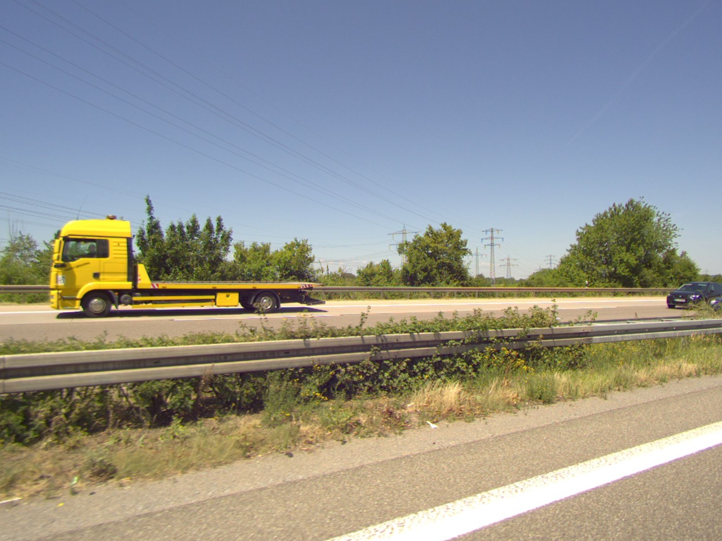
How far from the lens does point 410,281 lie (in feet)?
108

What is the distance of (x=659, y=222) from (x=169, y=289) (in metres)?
54.8

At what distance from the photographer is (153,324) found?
12093 mm

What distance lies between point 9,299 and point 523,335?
10.2 m

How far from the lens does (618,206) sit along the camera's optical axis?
157ft

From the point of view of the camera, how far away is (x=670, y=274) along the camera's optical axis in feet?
170

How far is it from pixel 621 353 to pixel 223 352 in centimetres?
696

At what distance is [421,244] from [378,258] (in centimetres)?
372

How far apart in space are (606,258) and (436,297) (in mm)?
29084

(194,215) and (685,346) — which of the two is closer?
(685,346)

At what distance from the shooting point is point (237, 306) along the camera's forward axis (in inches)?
703

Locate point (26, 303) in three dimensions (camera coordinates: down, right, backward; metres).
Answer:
(0.68, -7.23, -9.47)

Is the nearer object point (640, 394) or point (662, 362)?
point (640, 394)

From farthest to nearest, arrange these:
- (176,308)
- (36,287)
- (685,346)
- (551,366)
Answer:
1. (176,308)
2. (36,287)
3. (685,346)
4. (551,366)

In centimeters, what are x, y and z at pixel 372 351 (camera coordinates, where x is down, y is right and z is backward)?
(96, 14, -546)

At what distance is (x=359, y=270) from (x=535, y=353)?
27.9m

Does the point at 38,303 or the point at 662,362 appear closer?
the point at 662,362

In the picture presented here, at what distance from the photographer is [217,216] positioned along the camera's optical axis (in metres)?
27.1

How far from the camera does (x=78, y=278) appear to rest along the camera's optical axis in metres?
10.3

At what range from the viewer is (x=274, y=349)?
4.84 meters

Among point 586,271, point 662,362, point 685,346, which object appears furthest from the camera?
point 586,271

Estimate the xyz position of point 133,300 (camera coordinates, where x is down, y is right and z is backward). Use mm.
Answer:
(955, -7431, -14358)

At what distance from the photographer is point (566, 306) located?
22.2m
